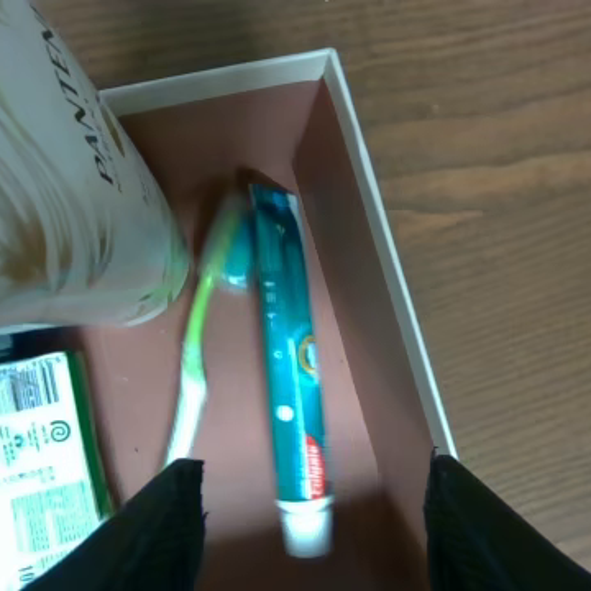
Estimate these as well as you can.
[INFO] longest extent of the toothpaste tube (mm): 148
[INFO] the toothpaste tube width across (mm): 20
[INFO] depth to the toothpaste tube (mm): 204
